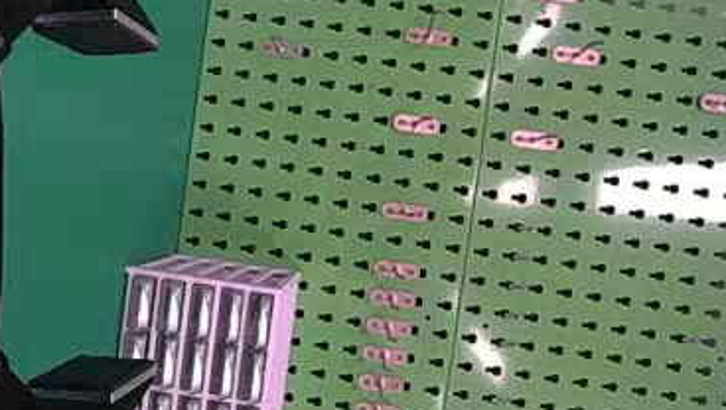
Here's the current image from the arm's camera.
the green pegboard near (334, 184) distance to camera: 73.0 centimeters
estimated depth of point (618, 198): 71.8 centimeters
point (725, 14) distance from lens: 71.0 centimeters
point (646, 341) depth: 72.1 centimeters
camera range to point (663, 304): 71.9 centimeters
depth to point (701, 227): 71.7 centimeters
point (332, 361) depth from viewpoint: 73.6 centimeters
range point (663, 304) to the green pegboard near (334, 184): 59.3 centimeters
